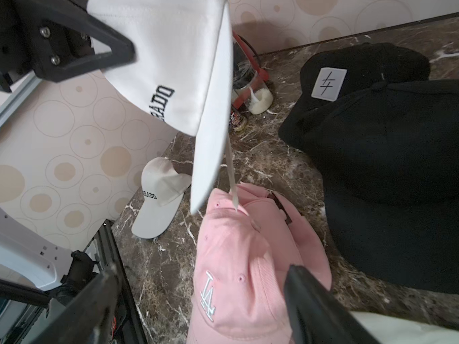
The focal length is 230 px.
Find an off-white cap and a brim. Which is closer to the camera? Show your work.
Off-white cap: at (165, 185), depth: about 54.6 cm
Brim: at (205, 139), depth: about 16.4 cm
Comparison: 16.4 < 54.6
Closer to the camera: brim
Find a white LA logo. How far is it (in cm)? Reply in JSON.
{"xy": [207, 293], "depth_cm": 25.6}
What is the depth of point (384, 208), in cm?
25.9
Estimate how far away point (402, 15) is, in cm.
44.2
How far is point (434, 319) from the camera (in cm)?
20.9
